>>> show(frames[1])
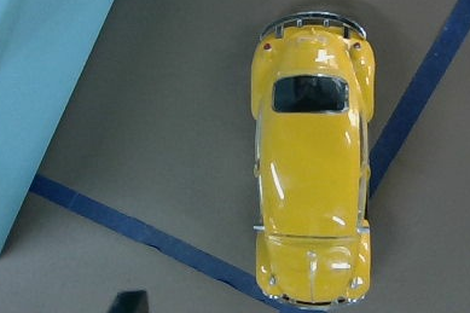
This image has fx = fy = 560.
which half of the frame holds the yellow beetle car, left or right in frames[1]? Right.
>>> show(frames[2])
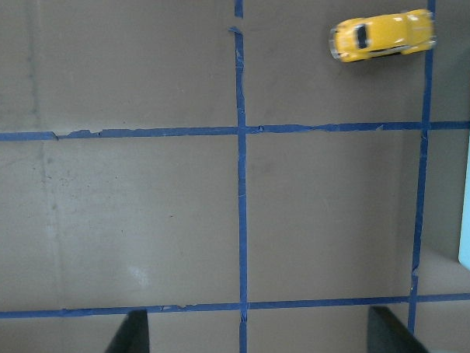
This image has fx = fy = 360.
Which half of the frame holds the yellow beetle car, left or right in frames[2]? Right.
